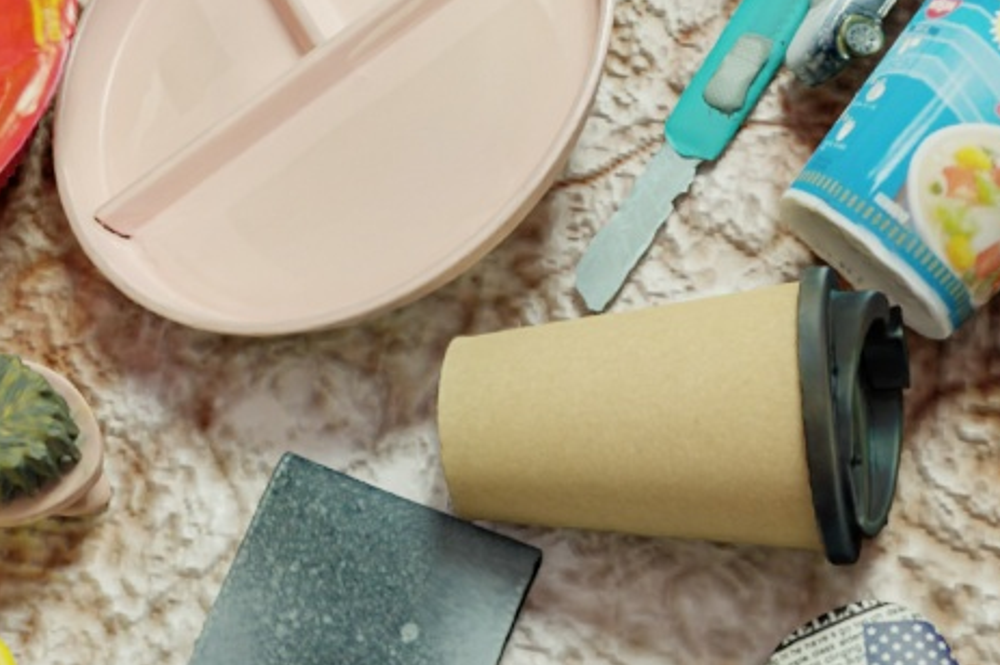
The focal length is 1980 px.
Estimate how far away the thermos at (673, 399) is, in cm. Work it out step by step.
Edges: (441, 369), (902, 423)
Physical size across the line of sight ≈ 14.9 cm
Size in pixels = √((902 − 441)² + (423 − 369)²) = 464 px
Distance from the camera = focal length × physical size ÷ size in pixels = 1980 × 14.9 ÷ 464 = 63.6 cm
